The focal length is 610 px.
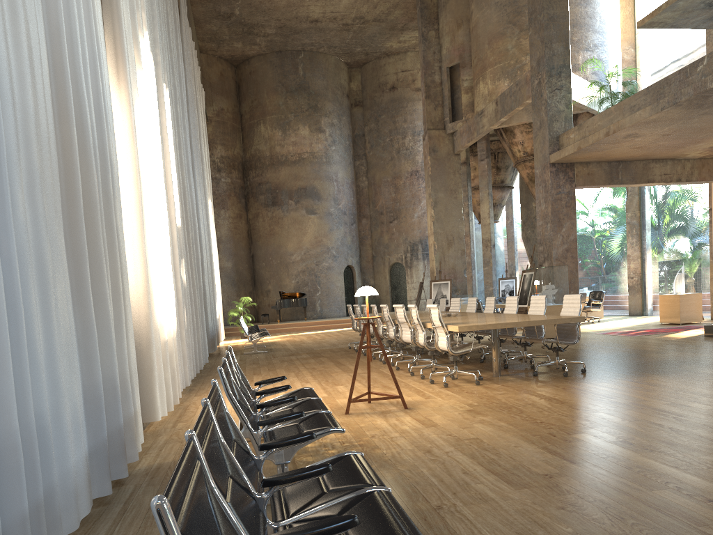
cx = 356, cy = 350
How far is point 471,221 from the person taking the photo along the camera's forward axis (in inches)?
857

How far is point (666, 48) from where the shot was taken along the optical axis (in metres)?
23.1

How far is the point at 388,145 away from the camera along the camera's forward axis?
2714 centimetres

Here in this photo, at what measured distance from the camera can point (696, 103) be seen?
965cm

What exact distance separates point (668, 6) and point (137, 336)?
11.5 meters

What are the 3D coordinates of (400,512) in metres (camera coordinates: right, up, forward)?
(0.15, -0.57, 2.16)

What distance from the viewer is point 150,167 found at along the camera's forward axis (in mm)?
6523

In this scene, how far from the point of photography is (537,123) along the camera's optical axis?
1404 cm

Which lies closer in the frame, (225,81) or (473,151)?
(473,151)

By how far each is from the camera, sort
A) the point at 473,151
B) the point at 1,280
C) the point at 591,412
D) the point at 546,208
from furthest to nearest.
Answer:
the point at 473,151 > the point at 546,208 > the point at 591,412 > the point at 1,280

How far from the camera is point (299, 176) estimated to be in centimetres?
2590

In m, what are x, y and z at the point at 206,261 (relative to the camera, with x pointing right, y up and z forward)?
(-3.62, 2.14, 14.75)

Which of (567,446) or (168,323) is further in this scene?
(168,323)

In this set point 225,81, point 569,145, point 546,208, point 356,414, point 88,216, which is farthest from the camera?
point 225,81

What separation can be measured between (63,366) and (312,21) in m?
23.4

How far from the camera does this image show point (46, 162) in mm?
3174

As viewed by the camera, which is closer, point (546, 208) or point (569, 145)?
point (569, 145)

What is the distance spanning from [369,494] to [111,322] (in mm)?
2448

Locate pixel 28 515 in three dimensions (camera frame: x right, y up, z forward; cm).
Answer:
(-130, -65, 243)

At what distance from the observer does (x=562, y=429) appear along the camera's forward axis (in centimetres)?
496

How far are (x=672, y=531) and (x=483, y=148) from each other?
60.8 ft

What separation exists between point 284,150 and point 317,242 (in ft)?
13.4

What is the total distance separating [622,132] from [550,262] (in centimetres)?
340
